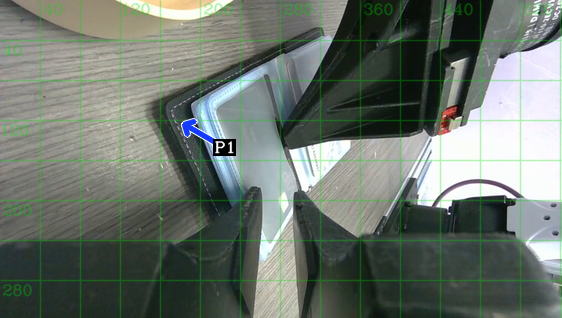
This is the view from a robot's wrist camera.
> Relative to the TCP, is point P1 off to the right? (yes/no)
no
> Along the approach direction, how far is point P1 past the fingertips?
0.007 metres
